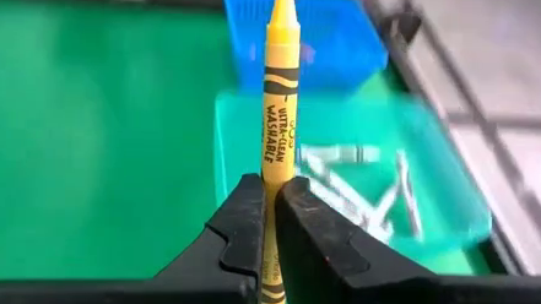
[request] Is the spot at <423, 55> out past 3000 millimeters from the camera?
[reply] No
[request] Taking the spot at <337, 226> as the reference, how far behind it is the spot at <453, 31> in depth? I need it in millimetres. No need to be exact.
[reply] 2240
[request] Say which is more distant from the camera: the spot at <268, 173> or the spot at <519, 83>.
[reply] spot at <519, 83>
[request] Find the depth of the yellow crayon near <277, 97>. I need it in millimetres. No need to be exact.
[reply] 97
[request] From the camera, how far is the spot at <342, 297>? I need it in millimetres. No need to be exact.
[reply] 63
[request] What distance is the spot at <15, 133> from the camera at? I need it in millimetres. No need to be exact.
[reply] 317
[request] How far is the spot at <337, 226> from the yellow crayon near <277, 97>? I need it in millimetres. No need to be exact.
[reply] 35
